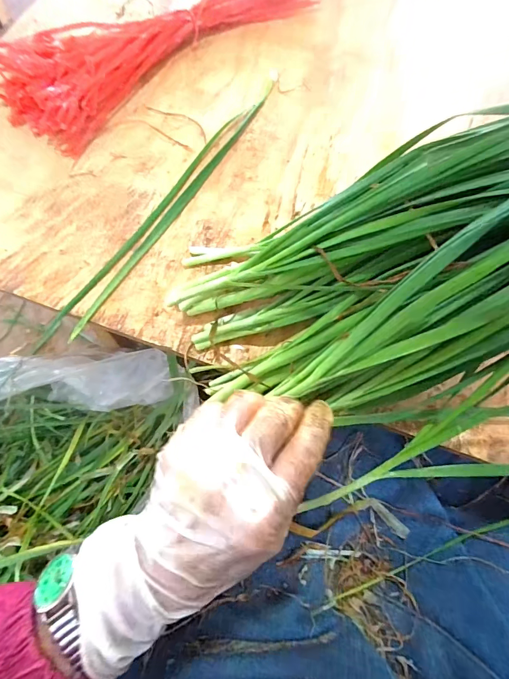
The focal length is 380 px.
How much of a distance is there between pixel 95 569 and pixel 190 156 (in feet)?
1.090

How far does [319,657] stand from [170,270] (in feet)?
1.039

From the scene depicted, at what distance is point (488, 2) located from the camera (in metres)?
0.428

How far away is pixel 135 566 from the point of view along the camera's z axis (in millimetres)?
191

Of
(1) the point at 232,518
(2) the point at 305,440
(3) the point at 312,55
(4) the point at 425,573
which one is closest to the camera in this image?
(1) the point at 232,518

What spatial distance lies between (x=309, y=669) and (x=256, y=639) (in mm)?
41

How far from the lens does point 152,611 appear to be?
7.33 inches

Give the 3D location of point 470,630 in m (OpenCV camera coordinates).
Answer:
(0.172, 0.231, 0.304)

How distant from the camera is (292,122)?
37.1 centimetres

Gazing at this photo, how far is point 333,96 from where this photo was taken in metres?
0.380

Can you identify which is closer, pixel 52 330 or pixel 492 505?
pixel 492 505

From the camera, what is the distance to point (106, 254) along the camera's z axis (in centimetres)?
32.5

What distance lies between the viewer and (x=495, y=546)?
335 millimetres

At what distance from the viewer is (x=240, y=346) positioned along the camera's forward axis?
296 mm

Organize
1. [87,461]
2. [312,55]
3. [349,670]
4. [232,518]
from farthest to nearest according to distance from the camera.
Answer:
[87,461], [312,55], [349,670], [232,518]

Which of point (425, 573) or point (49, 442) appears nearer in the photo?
point (425, 573)

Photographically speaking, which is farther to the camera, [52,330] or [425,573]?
[52,330]

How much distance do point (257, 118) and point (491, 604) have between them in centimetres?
47.6

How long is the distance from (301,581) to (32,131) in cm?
47.2

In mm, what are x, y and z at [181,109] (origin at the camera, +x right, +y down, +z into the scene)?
(-71, -225, 375)

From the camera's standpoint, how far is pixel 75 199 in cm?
34.3

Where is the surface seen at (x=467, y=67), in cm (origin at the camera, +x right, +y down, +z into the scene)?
(21.5, -27.5, 38.7)

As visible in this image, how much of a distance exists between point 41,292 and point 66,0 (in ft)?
1.229
